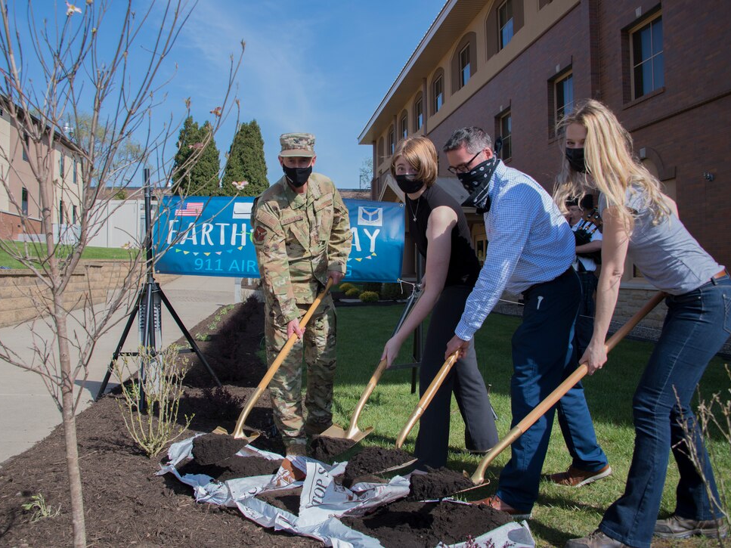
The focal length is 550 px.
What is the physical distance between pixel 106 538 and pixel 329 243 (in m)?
2.46

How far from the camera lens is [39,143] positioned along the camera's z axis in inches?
78.9

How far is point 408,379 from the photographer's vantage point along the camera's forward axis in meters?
6.57

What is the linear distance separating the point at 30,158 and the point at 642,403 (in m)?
2.73

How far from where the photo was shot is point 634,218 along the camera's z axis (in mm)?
2398

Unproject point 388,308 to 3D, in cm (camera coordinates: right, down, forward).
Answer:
(68, 105, 1661)

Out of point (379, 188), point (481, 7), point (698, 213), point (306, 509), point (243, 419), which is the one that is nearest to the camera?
point (306, 509)

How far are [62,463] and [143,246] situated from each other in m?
2.12

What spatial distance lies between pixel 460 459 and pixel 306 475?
51.3 inches

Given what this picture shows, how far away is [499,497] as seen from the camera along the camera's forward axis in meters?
2.87

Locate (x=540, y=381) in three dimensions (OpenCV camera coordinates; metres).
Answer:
(0.91, 0.55, 2.85)

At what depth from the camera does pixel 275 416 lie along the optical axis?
3917 mm

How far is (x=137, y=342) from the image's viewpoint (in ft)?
27.6

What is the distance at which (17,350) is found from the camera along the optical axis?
296 inches

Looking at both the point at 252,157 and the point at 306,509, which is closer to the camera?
the point at 306,509

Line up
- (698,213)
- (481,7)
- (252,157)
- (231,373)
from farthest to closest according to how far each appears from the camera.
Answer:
(252,157), (481,7), (698,213), (231,373)

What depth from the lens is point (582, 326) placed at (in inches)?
163

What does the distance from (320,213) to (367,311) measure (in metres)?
11.6

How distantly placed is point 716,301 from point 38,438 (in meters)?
4.43

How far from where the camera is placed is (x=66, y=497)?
2.91m

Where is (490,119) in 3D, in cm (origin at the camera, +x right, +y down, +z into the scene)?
(395, -485, 1738)

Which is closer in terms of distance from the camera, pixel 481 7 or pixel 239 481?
pixel 239 481
